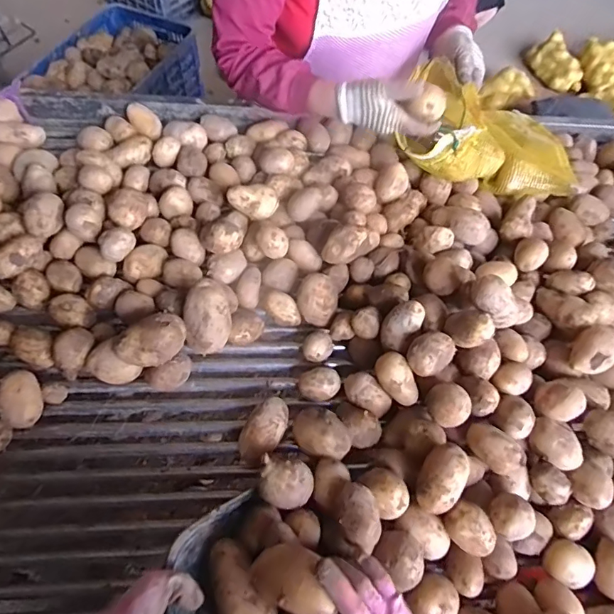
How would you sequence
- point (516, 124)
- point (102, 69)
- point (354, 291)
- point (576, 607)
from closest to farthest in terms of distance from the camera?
point (576, 607) < point (354, 291) < point (516, 124) < point (102, 69)

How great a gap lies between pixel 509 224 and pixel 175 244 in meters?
0.572

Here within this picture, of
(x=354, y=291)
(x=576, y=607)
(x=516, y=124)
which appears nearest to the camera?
(x=576, y=607)

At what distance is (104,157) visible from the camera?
2.675ft

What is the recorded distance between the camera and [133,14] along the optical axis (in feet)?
5.547

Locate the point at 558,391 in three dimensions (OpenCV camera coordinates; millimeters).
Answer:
(346, 116, 625)

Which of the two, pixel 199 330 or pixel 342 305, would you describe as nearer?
pixel 199 330

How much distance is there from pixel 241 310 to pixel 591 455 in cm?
55.1

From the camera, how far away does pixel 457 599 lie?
1.746 feet

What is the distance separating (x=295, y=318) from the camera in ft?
2.375

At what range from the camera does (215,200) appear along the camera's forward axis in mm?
824

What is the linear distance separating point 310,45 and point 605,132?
2.418 ft

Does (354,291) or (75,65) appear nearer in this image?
(354,291)

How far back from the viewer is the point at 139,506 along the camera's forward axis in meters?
0.604

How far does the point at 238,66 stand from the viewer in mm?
734

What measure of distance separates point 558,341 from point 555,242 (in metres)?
0.198

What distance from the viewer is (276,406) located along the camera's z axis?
2.064ft

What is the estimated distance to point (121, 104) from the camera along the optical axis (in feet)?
2.972

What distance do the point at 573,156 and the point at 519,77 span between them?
5.772 ft

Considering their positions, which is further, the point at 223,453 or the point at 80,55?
the point at 80,55

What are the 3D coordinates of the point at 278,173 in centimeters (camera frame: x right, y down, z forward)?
(-5.2, -23.9, 81.5)

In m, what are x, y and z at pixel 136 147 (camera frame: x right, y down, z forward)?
(-0.313, -0.294, 0.838)

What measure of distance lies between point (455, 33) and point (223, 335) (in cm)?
64.5
